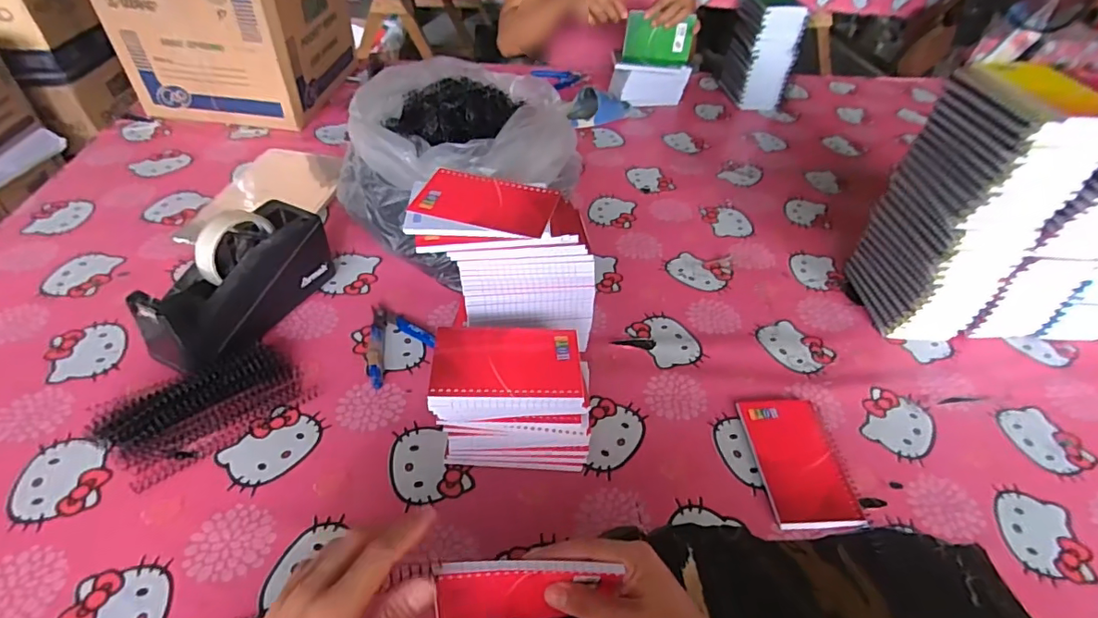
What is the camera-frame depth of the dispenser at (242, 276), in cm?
57.3
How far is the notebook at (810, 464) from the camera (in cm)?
50.8
